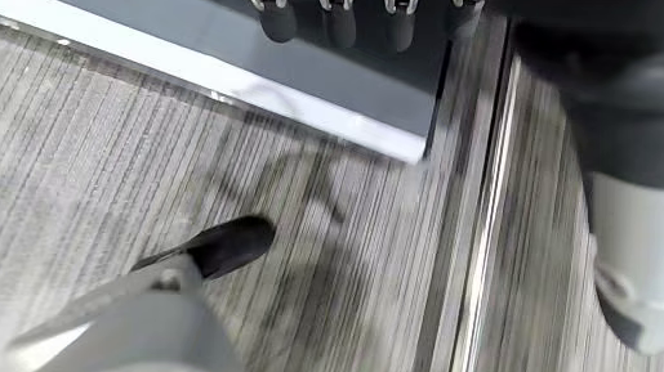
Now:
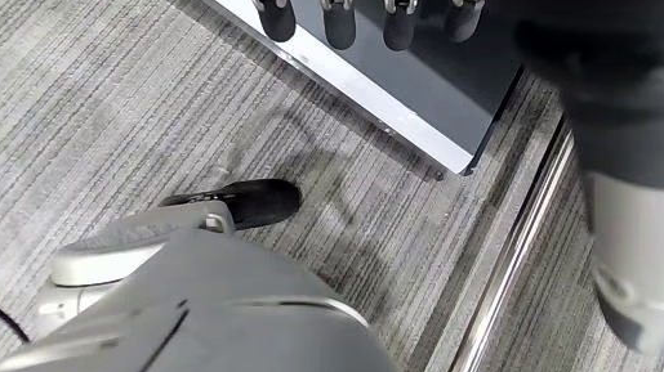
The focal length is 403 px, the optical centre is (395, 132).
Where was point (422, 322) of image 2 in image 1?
[421, 306]
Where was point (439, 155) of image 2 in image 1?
[395, 148]
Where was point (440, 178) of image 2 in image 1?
[402, 168]
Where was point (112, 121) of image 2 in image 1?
[54, 205]
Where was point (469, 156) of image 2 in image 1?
[424, 139]
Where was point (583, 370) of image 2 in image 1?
[577, 301]
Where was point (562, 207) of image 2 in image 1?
[522, 161]
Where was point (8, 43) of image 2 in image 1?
out of view
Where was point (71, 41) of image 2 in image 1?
out of view
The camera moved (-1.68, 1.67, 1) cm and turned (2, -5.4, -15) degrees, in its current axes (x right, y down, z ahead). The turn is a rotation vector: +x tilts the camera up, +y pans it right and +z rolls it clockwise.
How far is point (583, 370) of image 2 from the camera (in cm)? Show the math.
In image 1: (577, 301)
Lens distortion: small
With the camera's turn undone = (577, 301) rotated by (-2, 5.4, 15) degrees = (572, 375)
Disparity in x = 572 - 583 = -11 px
Pixels from centre = 572 - 395 = 177 px
Depth = (focal length · move right - pixels from centre · move ahead) / disparity = (403 · (-1.68) - 177 · 1) / (-11) = (-677.04 - 177) / (-11) = -854.04 / (-11) = 77.6 cm
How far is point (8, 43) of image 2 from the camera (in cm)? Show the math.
In image 1: out of view, so can't triangulate
Depth by eye ≈ 51.3 cm
